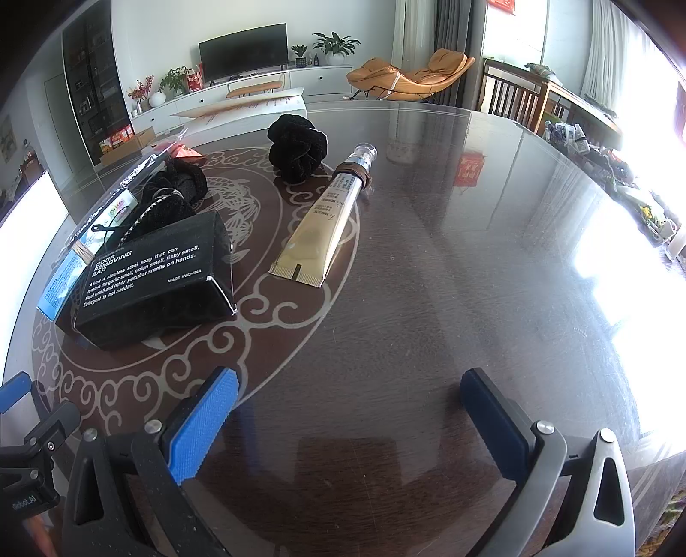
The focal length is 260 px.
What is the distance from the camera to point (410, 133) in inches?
10.17

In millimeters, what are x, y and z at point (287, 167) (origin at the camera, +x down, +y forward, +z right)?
(-95, 177, -44)

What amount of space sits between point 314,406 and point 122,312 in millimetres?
94

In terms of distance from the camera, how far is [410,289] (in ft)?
0.415

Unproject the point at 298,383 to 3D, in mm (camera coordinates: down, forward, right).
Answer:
(35, 100, -19)

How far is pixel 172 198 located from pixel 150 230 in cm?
2.4

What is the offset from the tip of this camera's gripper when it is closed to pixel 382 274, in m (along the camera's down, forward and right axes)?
(-0.047, 0.003, 0.017)

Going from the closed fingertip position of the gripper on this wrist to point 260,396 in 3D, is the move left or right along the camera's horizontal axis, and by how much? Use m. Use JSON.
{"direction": "left", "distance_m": 0.035}

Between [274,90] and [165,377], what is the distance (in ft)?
7.972

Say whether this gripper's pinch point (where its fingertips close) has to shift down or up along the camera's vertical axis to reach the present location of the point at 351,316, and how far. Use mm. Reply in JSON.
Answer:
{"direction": "up", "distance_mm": 27}

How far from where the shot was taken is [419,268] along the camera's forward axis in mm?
134

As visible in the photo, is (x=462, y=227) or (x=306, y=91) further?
(x=306, y=91)

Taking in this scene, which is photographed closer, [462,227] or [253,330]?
[253,330]

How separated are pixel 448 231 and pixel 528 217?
3.45 inches

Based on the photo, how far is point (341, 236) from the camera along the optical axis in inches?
5.83

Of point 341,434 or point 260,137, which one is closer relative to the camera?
point 341,434

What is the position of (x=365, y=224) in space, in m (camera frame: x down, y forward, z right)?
(-0.042, 0.154, 0.011)

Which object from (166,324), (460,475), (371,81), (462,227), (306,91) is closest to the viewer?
(460,475)

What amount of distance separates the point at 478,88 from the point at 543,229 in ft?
6.410

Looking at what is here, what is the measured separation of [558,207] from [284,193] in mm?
249

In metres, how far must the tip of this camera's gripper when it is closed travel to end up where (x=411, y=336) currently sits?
0.037

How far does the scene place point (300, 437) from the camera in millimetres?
87

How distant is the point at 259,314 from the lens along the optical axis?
11.8 cm

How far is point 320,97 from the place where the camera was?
1818mm

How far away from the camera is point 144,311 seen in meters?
0.091

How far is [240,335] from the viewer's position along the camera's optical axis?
0.112 metres

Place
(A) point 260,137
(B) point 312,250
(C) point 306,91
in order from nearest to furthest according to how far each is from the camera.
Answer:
(B) point 312,250 → (A) point 260,137 → (C) point 306,91
